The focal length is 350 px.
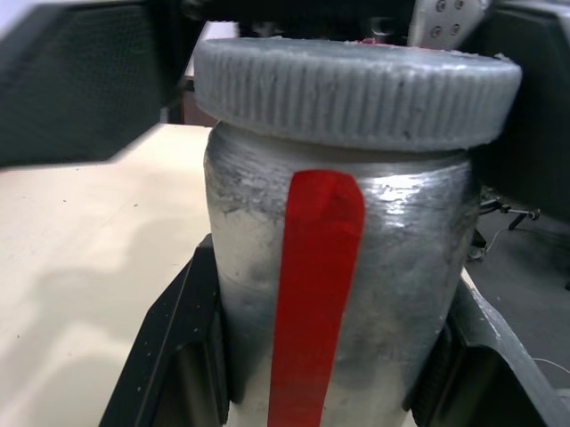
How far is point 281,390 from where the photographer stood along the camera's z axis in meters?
0.062

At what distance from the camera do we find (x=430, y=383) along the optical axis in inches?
2.53

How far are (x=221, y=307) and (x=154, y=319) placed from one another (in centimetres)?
1.2

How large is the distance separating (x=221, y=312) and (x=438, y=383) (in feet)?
0.135

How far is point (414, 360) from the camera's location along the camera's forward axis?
0.061m

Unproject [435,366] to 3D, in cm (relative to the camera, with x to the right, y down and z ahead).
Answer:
(2.7, 2.7, 6.2)

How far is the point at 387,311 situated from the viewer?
56mm

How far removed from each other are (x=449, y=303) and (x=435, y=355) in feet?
0.034

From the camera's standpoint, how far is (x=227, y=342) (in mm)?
67

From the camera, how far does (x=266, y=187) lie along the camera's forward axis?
5.4 centimetres

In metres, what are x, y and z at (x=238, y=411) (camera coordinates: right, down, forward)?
(-0.010, 0.040, 0.071)

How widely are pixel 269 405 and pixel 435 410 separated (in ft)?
0.101

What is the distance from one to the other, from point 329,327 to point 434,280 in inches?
0.73

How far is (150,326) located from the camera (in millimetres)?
60

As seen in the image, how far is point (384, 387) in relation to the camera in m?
0.062

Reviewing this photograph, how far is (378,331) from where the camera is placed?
0.186ft

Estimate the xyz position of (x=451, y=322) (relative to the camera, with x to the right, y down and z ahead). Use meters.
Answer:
(0.029, 0.019, 0.062)
